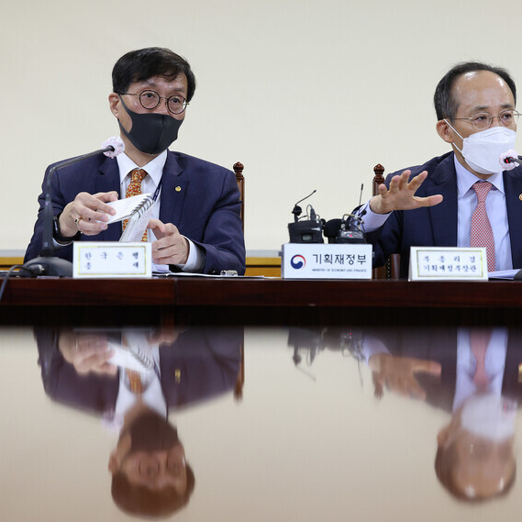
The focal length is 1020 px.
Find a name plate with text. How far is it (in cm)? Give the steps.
Location: (326, 261)
Endpoints: (282, 261), (371, 261)
Size in pixels = 371 - 282 = 89 px
Actual size: about 22.6 cm
Depth = focal length * actual size / size in pixels = 1020 * 22.6 / 89 = 259.0 cm
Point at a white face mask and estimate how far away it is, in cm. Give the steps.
Location: (486, 148)
Endpoints: (460, 154), (514, 141)
Size in pixels = sqrt((514 - 460)^2 + (154 - 141)^2) = 56 px
Actual size: about 17.7 cm
Depth = focal length * actual size / size in pixels = 1020 * 17.7 / 56 = 322.4 cm
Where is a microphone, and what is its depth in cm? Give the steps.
Location: (48, 216)
Endpoints: (35, 275), (114, 136)
Size in pixels = sqrt((114 - 35)^2 + (275 - 136)^2) = 160 px
Actual size: about 40.2 cm
Depth = focal length * actual size / size in pixels = 1020 * 40.2 / 160 = 256.3 cm
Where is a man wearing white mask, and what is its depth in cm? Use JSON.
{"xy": [495, 194], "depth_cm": 334.5}
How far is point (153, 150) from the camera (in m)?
3.330
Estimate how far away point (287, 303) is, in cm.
230.5
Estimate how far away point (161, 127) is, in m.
3.260
